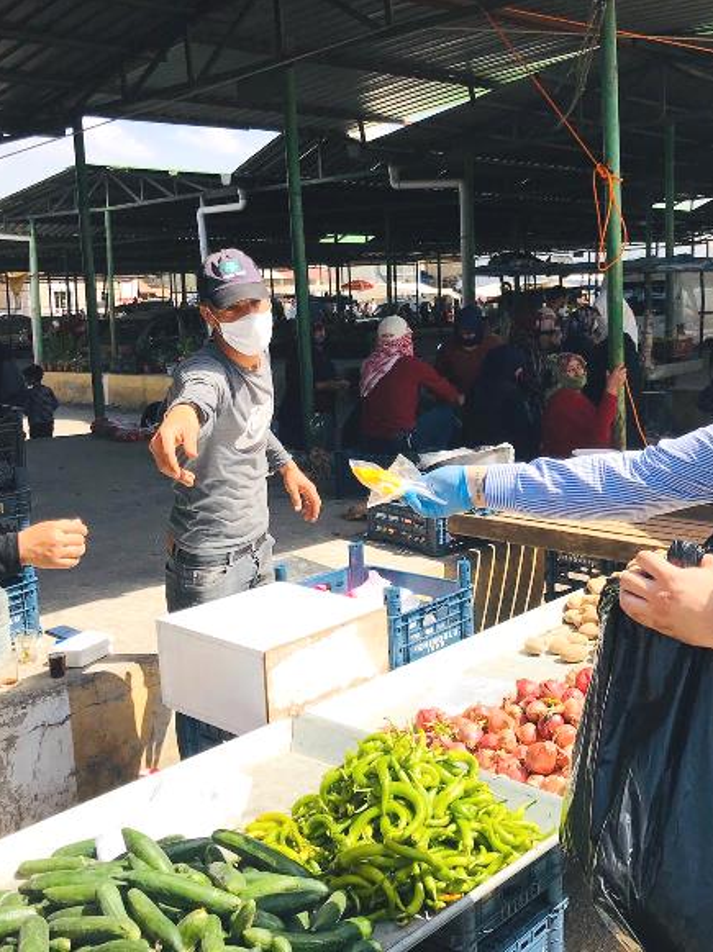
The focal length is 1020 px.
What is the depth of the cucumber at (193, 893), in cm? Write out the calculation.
Edge pixels: (129, 874), (235, 911)
Physical span ≈ 23.5 cm
Span in pixels = √((235 - 129)² + (911 - 874)²) = 112 px
Distance = focal length · physical span / span in pixels = 1020 · 23.5 / 112 = 214.0 cm
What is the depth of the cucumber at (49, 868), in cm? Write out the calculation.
Edge pixels: (15, 872), (92, 860)
Physical span ≈ 17.8 cm
Span in pixels = √((92 - 15)² + (872 - 860)²) = 78 px
Distance = focal length · physical span / span in pixels = 1020 · 17.8 / 78 = 232.8 cm
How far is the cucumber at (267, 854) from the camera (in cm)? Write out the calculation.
Edge pixels: (214, 831), (306, 877)
Physical span ≈ 24.0 cm
Span in pixels = √((306 - 214)² + (877 - 831)²) = 103 px
Distance = focal length · physical span / span in pixels = 1020 · 24.0 / 103 = 237.7 cm
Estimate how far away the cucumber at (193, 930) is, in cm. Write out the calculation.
Edge pixels: (198, 908), (198, 951)
Physical span ≈ 8.8 cm
Span in pixels = 951 - 908 = 43 px
Distance = focal length · physical span / span in pixels = 1020 · 8.8 / 43 = 208.7 cm
